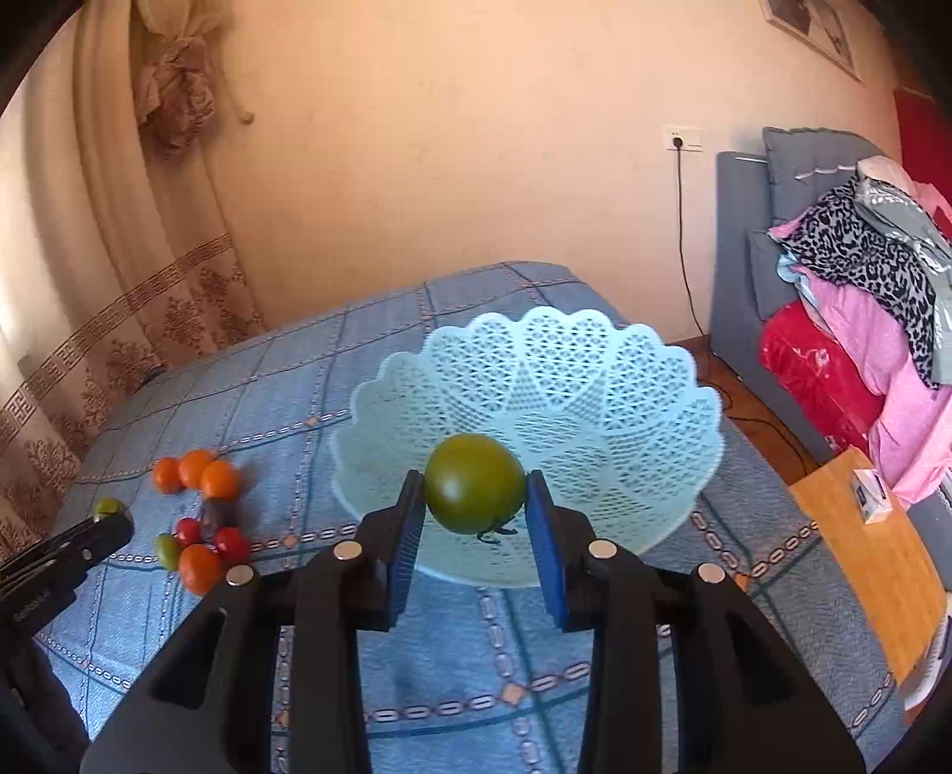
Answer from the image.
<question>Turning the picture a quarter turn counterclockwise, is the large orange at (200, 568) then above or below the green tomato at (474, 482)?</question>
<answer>below</answer>
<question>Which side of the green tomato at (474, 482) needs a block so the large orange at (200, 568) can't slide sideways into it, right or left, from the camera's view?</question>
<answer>left</answer>
